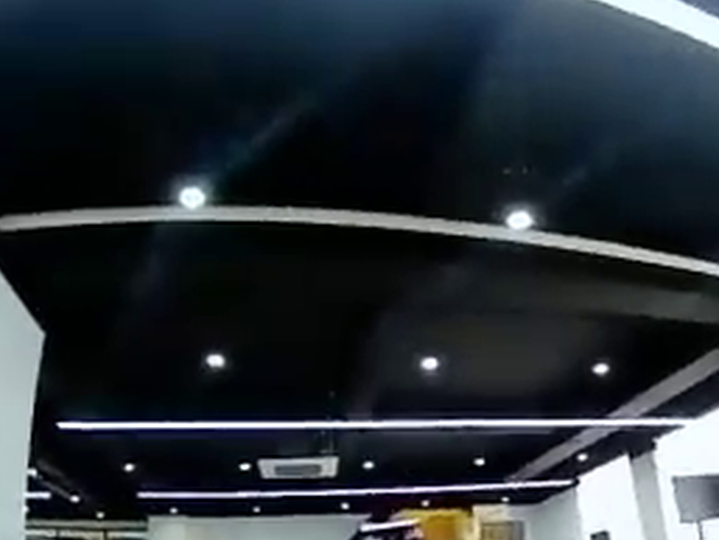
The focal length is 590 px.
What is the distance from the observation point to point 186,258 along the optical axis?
3.600 meters

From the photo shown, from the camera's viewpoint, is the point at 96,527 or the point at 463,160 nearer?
the point at 463,160

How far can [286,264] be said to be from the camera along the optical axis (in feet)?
12.096

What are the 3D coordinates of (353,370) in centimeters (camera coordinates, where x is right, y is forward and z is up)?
(-4.9, 484.0, -82.0)

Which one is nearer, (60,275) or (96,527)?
(60,275)

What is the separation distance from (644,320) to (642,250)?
1232mm

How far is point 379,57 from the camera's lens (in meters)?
2.497

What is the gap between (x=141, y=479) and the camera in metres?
6.027

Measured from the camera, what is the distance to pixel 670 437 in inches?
215.42

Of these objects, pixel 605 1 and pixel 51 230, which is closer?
pixel 605 1

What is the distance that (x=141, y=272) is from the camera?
3678 mm

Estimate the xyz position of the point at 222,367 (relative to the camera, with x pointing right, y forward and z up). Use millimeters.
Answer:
(-1137, 4716, -738)

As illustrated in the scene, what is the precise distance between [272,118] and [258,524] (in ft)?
14.276

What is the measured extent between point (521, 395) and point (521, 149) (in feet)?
10.076

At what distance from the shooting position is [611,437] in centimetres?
549.1

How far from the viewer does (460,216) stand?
336.1 cm

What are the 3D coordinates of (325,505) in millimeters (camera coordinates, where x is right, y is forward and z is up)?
(-420, 5825, -2391)

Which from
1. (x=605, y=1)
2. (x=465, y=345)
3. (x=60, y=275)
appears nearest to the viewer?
(x=605, y=1)

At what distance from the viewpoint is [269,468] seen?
18.876ft

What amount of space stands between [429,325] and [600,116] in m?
2.110

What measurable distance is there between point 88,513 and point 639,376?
6.099 m

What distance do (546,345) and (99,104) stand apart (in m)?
3.675

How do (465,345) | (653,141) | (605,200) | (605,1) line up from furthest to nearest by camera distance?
(465,345) → (605,200) → (653,141) → (605,1)
